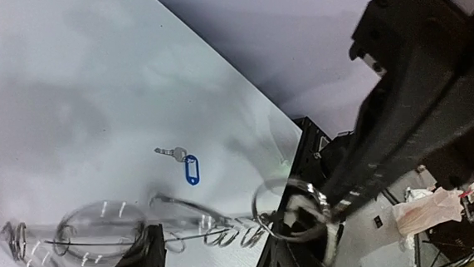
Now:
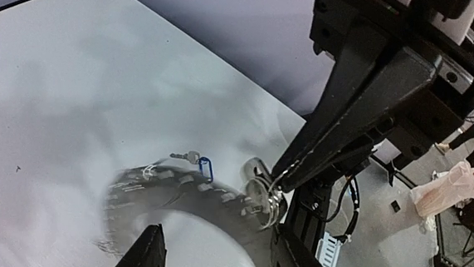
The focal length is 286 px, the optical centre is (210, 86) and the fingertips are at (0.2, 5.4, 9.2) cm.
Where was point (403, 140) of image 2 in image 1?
[442, 169]
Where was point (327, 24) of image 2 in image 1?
[383, 22]
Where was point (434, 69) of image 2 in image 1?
out of view
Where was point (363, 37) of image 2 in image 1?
[438, 39]
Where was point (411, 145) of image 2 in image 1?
[450, 174]
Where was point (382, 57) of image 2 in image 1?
[459, 67]
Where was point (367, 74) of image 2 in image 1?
[444, 84]
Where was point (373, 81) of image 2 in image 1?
[448, 95]
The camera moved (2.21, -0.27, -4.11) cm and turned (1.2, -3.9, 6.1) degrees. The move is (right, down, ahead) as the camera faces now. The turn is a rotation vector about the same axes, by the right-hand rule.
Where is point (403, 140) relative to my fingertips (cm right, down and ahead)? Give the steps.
In image 1: (442, 169)
Lens distortion: too large to triangulate
Depth: about 13.3 cm
Right of the camera: about 10.9 cm
Down from the camera: about 3.1 cm
From the fingertips = (right, down, depth) - fingertips = (10.9, 3.1, 13.3) - (0.2, 5.4, 9.2) = (10.7, -2.3, 4.1) cm
Would the fingertips close on that exact spot? no
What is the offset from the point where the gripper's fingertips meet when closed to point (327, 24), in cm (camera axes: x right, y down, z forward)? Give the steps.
In image 1: (383, 22)
Lens distortion: too large to triangulate
Depth: about 14.6 cm
Right of the camera: about 6.4 cm
Down from the camera: about -3.4 cm
From the fingertips = (right, down, depth) - fingertips = (6.4, -3.4, 14.6) - (0.2, 5.4, 9.2) = (6.2, -8.8, 5.4) cm
Would the fingertips close on that exact spot? no
